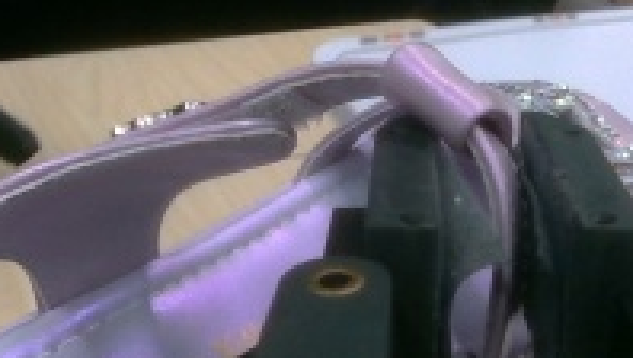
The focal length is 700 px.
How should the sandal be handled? Gently, without crushing the straps
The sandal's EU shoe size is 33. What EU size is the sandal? EU size 33
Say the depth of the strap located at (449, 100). 95 mm from the camera.
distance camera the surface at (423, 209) I'd estimate 80 mm.
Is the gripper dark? Yes, it is
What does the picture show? A shiny light purple sandal with sparkly trim has one of its straps between dark gripper jaws, above a wooden surface.
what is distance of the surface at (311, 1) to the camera About 1454 mm from the camera.
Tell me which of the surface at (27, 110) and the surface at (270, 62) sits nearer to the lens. The surface at (27, 110), it seems.
